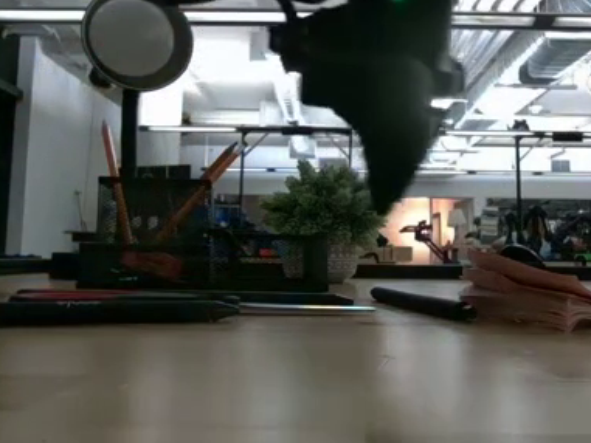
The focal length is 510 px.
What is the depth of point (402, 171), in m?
0.323
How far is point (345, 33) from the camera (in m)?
0.311
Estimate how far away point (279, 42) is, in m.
0.319
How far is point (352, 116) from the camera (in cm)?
31.6
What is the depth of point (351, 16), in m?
0.308
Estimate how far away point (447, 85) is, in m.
0.406
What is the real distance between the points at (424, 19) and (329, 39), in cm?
6.0
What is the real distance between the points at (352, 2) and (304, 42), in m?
0.038
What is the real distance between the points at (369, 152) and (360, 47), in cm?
6.5
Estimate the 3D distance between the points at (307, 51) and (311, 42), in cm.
2.1
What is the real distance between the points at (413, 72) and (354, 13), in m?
0.086
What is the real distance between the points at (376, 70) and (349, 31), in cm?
7.8
